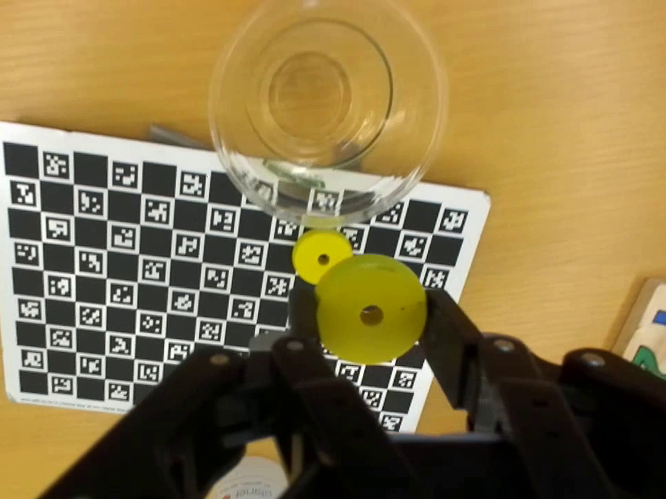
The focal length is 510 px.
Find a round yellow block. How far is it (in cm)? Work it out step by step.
Pixel: (379, 333)
Opposite edges: (367, 254), (376, 365)
Span in pixels = sqrt((376 - 367)**2 + (365 - 254)**2) = 111 px
Actual span ~ 3.7 cm
Depth = focal length * actual span / span in pixels = 510 * 3.7 / 111 = 17.0 cm
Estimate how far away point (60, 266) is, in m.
0.324
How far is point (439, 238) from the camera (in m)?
0.315
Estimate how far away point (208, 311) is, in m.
0.337
